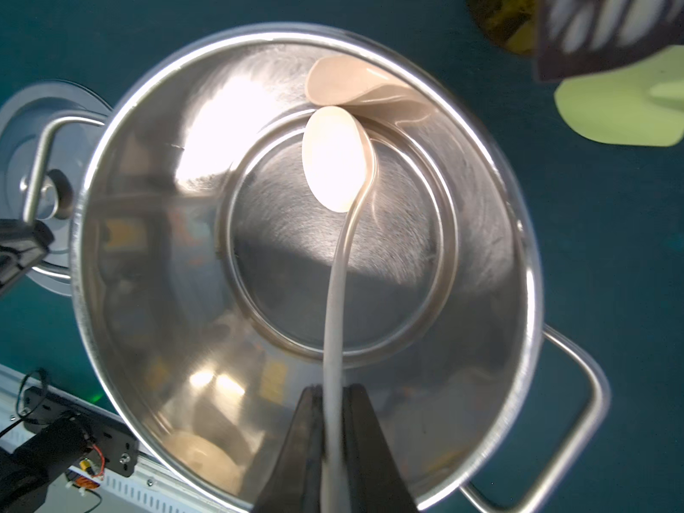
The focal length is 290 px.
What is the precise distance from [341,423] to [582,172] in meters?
0.316

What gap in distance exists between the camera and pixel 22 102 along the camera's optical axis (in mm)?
334

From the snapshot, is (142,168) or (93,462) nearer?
(142,168)

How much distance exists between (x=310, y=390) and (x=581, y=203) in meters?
0.313

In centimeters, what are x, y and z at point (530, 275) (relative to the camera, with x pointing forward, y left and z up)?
(13.3, -8.3, -0.8)

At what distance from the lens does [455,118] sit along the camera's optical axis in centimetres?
12.3

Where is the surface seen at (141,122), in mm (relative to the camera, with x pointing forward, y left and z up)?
(158, 117, 73)

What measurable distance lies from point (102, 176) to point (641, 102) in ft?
1.357

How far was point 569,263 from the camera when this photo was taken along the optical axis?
11.48 inches

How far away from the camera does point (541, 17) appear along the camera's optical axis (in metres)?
0.089

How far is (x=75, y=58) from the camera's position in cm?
31.9

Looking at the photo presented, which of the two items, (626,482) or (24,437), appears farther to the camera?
(24,437)

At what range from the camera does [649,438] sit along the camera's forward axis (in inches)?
12.34

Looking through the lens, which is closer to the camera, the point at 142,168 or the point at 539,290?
the point at 539,290

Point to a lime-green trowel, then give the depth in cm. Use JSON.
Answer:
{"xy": [626, 106], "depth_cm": 25.5}

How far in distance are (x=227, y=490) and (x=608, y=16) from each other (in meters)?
0.276

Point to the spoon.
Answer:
(334, 159)

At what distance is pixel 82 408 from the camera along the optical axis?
1.351ft

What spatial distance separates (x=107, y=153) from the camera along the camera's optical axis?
0.506 ft
